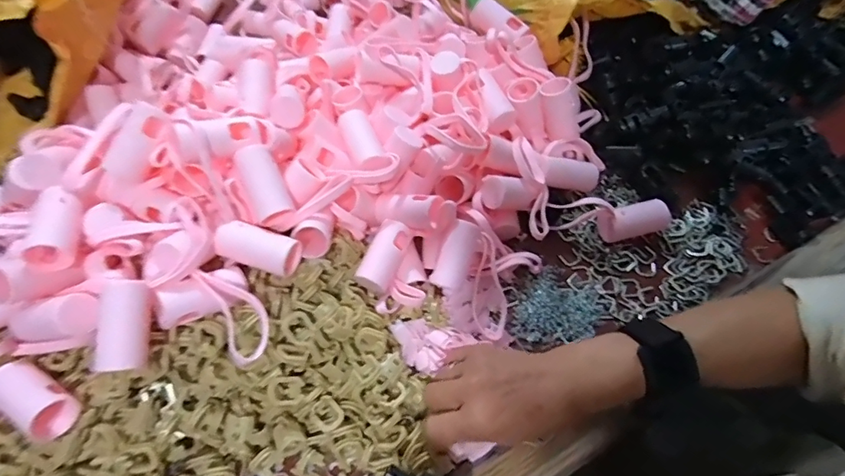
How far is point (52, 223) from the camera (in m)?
0.344
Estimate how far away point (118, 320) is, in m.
0.318
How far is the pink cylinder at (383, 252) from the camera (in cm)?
42.0
